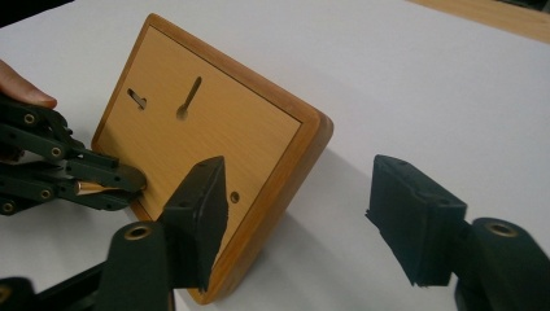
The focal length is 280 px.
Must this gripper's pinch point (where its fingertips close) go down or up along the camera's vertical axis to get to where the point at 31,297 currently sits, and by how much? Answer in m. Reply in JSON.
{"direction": "down", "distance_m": 0.020}

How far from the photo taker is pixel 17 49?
14.48 inches

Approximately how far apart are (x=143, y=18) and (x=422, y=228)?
1.430ft

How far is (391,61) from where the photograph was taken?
27.5cm

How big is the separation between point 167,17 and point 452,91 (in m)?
0.355

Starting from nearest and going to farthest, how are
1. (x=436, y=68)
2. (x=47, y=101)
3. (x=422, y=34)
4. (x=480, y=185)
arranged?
1. (x=47, y=101)
2. (x=480, y=185)
3. (x=436, y=68)
4. (x=422, y=34)

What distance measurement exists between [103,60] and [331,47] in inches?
10.55

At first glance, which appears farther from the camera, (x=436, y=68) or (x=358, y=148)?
(x=436, y=68)

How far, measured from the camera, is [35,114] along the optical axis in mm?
157

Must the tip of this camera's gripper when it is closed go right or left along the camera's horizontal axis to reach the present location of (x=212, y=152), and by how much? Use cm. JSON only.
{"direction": "left", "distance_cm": 4.4}

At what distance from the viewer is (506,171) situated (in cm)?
19.3

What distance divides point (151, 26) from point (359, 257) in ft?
0.695

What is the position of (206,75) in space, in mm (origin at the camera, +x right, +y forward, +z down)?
(-40, 168, -47)

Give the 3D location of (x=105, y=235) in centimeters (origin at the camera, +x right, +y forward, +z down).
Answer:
(-12.0, 19.9, 5.7)

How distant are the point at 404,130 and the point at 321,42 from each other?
144 millimetres

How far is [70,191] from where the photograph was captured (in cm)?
17.2

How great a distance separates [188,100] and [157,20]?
71mm

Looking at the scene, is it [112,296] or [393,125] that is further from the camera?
[393,125]

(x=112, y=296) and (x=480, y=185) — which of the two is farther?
(x=480, y=185)

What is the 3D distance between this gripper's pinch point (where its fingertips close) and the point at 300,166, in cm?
2.2

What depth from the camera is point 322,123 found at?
5.08 inches

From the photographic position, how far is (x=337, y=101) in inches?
9.89

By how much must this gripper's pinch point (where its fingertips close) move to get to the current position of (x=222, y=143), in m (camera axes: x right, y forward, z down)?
(-0.038, 0.044, -0.013)

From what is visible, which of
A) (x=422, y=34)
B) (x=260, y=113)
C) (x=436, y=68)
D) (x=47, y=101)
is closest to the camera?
(x=260, y=113)

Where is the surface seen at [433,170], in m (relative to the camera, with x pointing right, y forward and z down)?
(0.113, 0.200, 0.011)

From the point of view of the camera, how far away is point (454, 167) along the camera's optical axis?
7.84 inches

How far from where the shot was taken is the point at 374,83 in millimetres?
259
